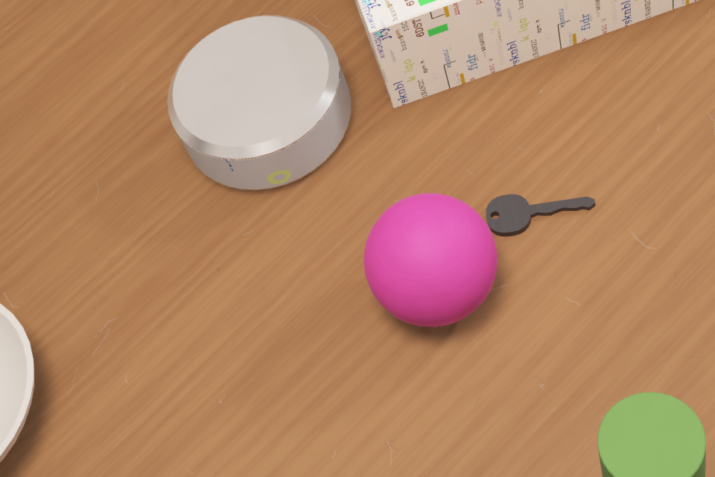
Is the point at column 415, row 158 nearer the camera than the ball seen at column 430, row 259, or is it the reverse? The ball seen at column 430, row 259.
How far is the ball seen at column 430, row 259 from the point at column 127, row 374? 15.8 cm.
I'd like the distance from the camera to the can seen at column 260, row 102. 61.3 cm.
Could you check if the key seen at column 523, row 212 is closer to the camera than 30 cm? No.
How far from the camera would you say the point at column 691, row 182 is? 58.2 cm.
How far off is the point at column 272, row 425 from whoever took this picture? 56.5 cm.
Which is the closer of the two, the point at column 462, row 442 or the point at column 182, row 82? The point at column 462, row 442.
